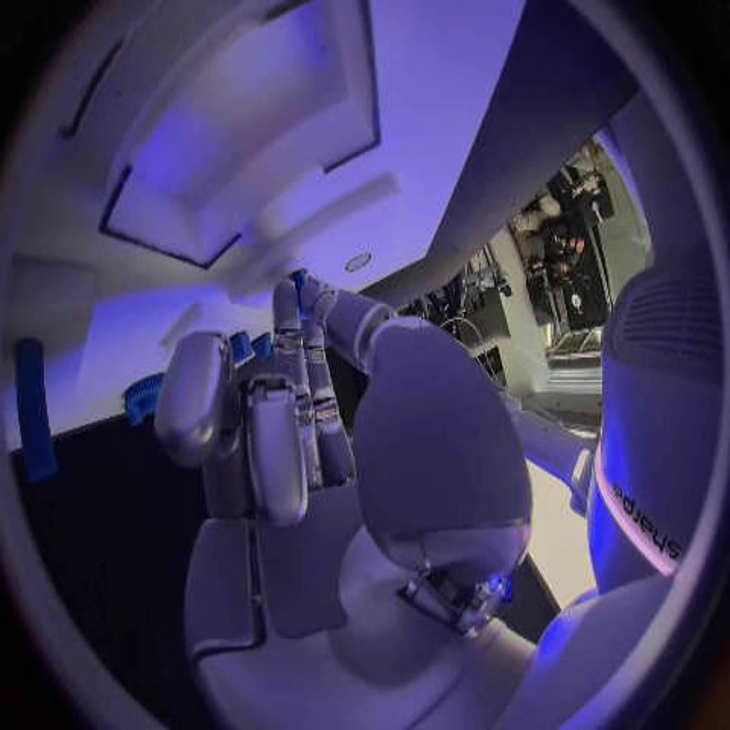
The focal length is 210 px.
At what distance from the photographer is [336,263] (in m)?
0.14

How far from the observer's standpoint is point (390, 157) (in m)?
0.07

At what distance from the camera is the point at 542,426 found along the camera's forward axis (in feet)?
1.17

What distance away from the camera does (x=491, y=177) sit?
0.379 feet

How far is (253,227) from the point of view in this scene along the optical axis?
7.4 cm

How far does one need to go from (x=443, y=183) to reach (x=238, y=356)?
0.19 m

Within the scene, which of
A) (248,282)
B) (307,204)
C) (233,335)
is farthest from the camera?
(233,335)

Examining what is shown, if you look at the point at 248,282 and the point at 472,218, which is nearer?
the point at 248,282

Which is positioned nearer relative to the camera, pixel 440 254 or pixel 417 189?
pixel 417 189

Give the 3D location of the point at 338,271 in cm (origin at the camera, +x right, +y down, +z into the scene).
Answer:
(-1.8, -6.0, 15.7)

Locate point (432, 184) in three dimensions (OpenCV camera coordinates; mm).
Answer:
(46, -92, 106)

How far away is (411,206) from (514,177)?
0.11 m

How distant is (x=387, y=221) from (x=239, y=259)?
95mm

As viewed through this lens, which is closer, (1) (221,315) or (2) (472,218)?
(1) (221,315)

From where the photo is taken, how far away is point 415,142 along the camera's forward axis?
70 millimetres

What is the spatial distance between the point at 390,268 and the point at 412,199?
0.360 ft

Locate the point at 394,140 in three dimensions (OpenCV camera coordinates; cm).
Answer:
(1.4, -7.6, 6.6)

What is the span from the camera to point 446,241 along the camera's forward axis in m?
0.22

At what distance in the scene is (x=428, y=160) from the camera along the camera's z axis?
0.276ft

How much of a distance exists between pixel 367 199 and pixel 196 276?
94mm

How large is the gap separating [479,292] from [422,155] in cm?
165.6

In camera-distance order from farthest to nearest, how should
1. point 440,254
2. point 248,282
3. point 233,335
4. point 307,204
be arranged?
1. point 440,254
2. point 233,335
3. point 248,282
4. point 307,204

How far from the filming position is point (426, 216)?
0.14 m
